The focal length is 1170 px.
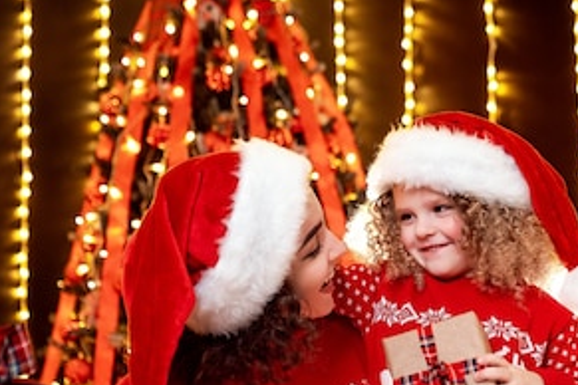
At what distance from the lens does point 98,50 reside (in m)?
5.21

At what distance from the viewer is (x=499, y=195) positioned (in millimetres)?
2200

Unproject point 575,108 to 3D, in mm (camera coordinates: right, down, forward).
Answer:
(1116, -332, 4531)

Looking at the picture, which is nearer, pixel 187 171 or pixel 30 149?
pixel 187 171

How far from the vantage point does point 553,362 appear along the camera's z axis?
2.06 metres

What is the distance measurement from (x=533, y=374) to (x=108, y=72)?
3.56 m

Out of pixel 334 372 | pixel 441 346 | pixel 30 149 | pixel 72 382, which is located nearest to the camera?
pixel 441 346

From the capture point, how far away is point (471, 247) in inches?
84.8

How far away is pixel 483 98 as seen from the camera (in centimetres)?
473

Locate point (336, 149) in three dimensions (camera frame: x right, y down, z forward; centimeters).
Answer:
(18, -16, 441)

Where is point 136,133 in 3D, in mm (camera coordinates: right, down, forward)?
(-555, -212, 4376)

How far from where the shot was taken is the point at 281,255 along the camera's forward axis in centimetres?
194

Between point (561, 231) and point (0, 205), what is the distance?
3324 mm

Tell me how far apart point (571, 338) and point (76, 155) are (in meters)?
3.40

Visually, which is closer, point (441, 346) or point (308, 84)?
point (441, 346)

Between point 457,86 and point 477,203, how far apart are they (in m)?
2.68

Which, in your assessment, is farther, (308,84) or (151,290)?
(308,84)

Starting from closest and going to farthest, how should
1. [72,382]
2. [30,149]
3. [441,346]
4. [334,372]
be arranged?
[441,346]
[334,372]
[72,382]
[30,149]

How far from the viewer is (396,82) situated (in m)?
4.94

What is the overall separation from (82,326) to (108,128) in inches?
30.8

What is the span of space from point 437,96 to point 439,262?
276cm

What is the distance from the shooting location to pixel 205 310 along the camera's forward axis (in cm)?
187

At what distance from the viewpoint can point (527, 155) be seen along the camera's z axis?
2262 mm
